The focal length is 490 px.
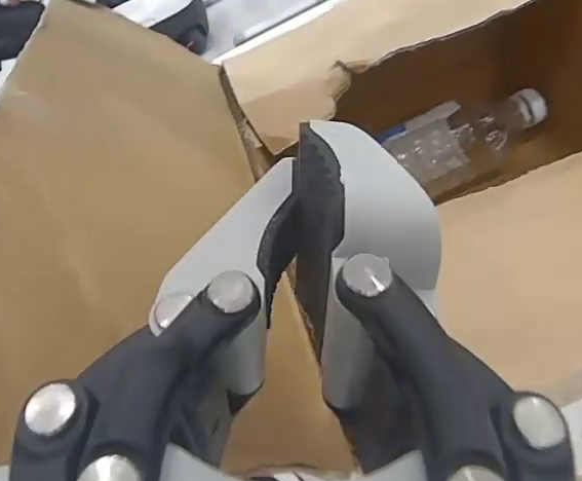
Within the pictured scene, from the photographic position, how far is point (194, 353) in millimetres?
80

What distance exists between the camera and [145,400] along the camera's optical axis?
2.88 inches

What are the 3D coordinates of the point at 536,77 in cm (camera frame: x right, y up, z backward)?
(19.1, 12.5, -36.3)

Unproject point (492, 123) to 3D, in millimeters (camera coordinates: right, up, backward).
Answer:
(153, 87, -365)

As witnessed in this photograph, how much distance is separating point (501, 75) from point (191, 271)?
38.1cm

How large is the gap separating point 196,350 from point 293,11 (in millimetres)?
2327

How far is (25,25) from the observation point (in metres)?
2.061

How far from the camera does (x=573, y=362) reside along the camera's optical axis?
5.67 inches

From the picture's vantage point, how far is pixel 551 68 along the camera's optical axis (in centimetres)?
34.1

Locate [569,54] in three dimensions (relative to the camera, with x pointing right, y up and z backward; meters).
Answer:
(0.192, 0.126, -0.317)

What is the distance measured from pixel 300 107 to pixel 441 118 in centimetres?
14.8

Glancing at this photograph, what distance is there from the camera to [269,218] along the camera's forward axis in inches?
4.14

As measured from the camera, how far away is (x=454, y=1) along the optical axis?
290 mm

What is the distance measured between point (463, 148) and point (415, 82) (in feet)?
0.234

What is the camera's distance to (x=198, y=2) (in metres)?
2.083

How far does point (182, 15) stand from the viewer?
205.5 cm
